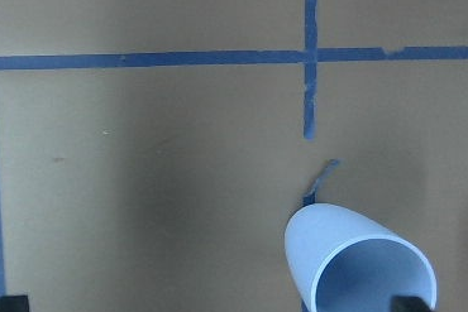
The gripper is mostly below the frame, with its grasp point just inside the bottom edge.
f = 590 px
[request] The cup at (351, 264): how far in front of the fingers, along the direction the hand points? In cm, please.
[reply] Looking down the gripper's axis, the fingertips are behind the cup at (351, 264) by 27.2cm.
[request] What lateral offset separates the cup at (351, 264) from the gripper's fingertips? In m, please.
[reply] The arm's lateral step to align the jaws with the cup at (351, 264) is 0.130m right.
